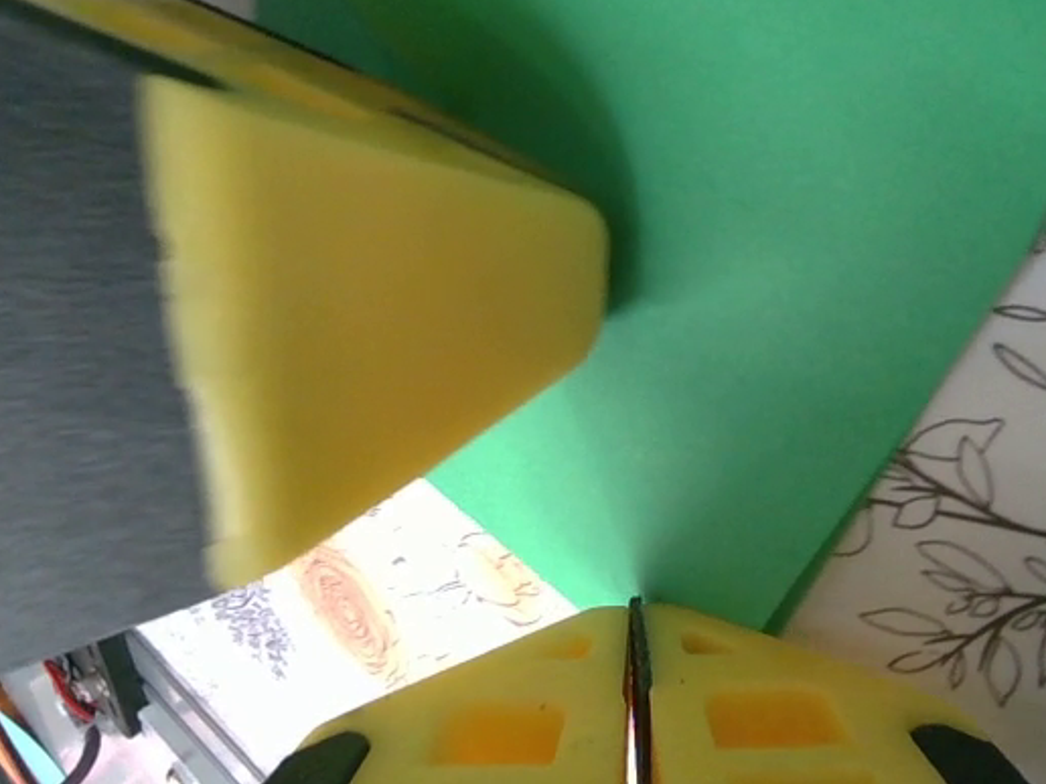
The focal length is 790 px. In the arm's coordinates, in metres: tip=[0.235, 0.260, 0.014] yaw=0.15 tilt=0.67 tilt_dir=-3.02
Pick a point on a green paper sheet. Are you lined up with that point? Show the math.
Green paper sheet: at (819, 110)
Spot straight below the gripper: (660, 615)
Error right in the image ≈ 0.015 m
Error up in the image ≈ 0.061 m
Image right, in the arm's axes = (cos(yaw), sin(yaw)) = (cos(0.15), sin(0.15)) = (0.989, 0.149)
Image up, in the arm's axes = (-sin(yaw), cos(yaw)) = (-0.149, 0.989)
Move = error right · image right + error up · image up = 0.015 · (0.989, 0.149) + 0.061 · (-0.149, 0.989) = (0.006, 0.063) m
Target = tip + move = (0.235, 0.260) + (0.006, 0.063) = (0.241, 0.323) m
Length of the move = √(0.006² + 0.063²) = 0.063 m
Lined up (within 0.02 m)? 0.063 ≥ 0.02, so no
